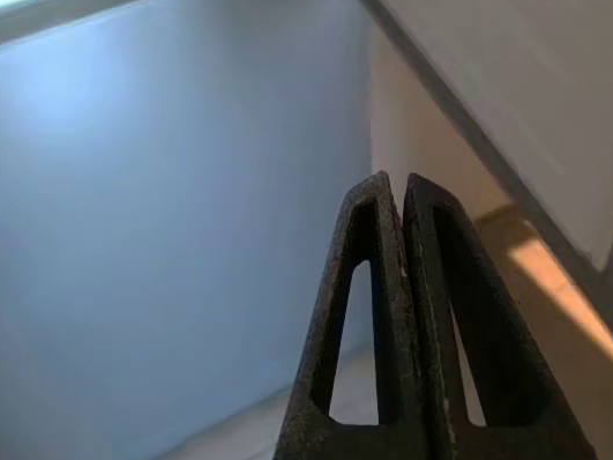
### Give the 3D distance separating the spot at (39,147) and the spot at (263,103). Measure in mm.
My estimate is 254 mm.

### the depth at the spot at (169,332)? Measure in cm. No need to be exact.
Estimated at 106 cm.

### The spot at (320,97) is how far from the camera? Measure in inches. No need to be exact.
I'd estimate 36 in.

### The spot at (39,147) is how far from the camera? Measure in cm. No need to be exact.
I'd estimate 78 cm.

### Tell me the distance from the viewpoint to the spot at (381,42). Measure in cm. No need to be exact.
Roughly 92 cm.

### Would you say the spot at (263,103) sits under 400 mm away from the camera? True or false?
false

